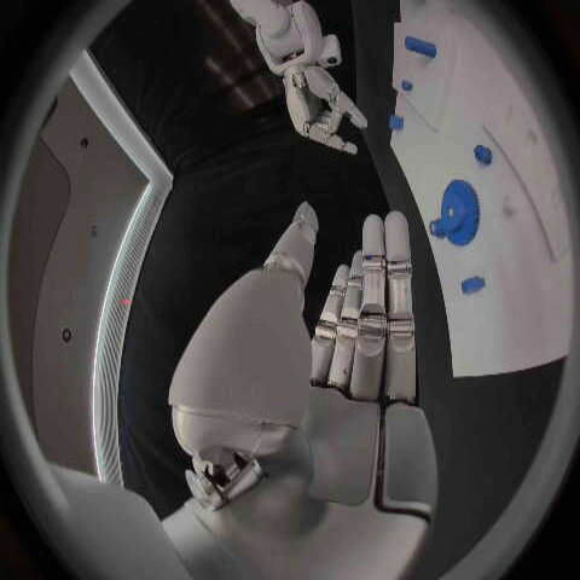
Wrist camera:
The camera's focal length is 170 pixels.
Question: How far away does the point at <436, 267> sit from the point where this was shot? Roughly is fine.
Answer: 8 inches.

Question: How far away does the point at <179, 134> sit from the point where this was shot? Roughly is fine.
Answer: 40 inches.

Question: How far away does the point at <245, 143> sit from the point where this was shot? Roughly is fine.
Answer: 44 inches.

